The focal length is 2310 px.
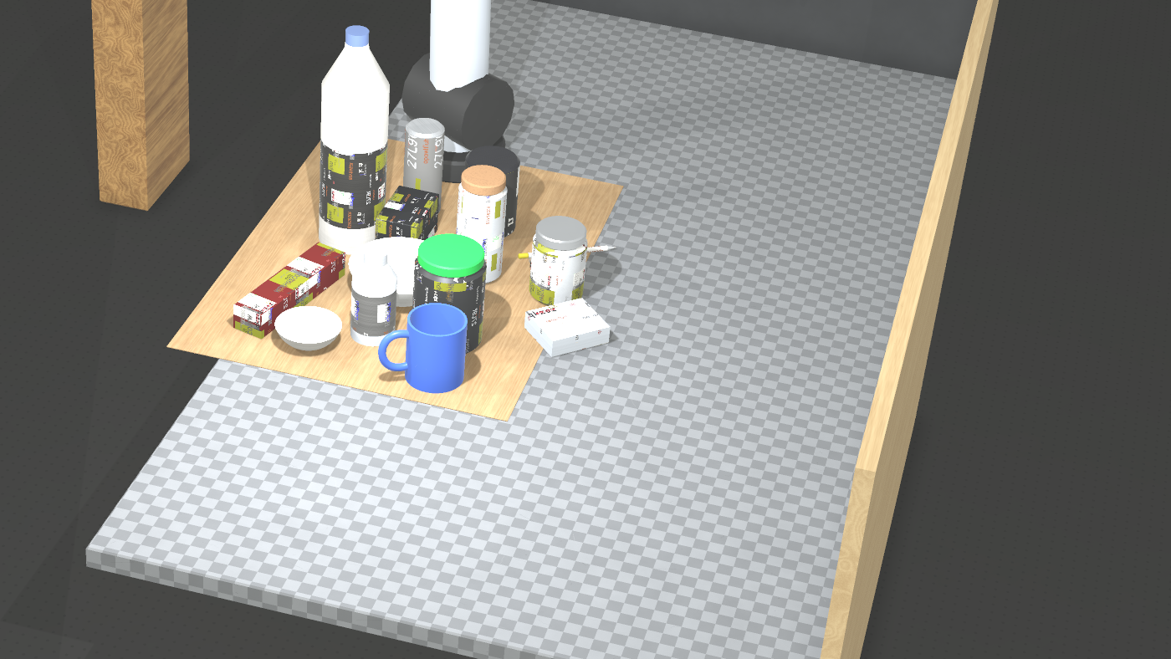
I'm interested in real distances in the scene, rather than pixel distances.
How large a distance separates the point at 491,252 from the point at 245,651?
0.787m

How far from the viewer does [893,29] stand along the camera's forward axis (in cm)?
364.1

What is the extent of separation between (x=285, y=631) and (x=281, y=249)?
66.8cm

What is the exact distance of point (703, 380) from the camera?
2911mm

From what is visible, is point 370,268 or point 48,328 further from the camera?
point 48,328

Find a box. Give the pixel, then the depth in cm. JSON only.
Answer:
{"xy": [566, 327], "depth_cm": 293.8}

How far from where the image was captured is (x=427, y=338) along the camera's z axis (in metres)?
2.796

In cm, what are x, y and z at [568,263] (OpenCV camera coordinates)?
(-2.2, -8.6, 298.0)

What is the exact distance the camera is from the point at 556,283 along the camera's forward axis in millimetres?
2996

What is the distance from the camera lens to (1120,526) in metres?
3.828

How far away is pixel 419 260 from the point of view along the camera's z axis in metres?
2.855

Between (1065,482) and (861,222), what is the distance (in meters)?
0.877

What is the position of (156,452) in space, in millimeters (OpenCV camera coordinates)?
(-501, 144, 2699)

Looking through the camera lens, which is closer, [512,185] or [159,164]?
[512,185]

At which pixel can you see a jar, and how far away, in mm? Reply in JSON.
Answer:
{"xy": [558, 260], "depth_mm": 2976}

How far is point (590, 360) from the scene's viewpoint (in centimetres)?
292.8

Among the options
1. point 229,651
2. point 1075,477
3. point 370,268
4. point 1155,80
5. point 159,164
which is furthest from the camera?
point 1155,80

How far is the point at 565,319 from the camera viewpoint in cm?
295.4

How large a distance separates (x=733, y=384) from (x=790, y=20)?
0.960m
